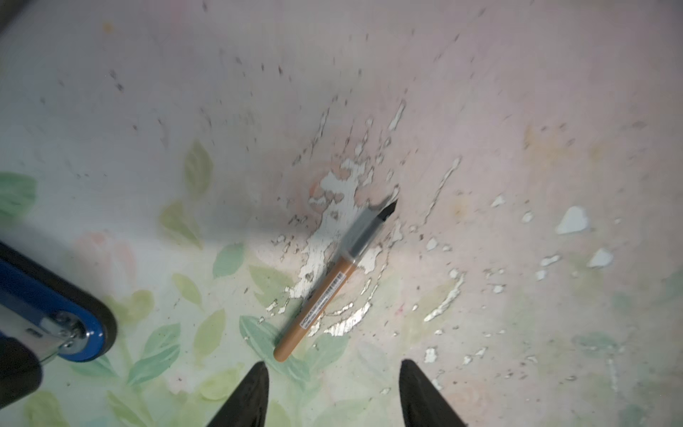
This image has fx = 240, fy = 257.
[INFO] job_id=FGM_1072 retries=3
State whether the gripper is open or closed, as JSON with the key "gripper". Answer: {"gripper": "open"}
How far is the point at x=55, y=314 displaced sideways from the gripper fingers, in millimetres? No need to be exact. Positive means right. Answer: -172
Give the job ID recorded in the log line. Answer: The job ID is FGM_1072.
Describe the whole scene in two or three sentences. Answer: A slim brown, pen-like object with a clear section and a dark tip lies on a pale surface with a faded leaf pattern. The surface is worn, with many pale patches and scratches. A blue and black object is partly visible at the left edge, and two dark gripper fingers show at the bottom.
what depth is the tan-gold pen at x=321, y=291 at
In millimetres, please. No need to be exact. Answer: 152
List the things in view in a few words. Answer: Brown pen-like object, blue and black object, dark gripper fingers, leaf-patterned surface.
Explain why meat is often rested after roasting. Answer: Resting lets the juices settle back into the meat, so less is lost when it is carved.
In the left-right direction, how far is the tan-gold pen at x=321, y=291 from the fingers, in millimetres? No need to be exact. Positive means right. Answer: -6
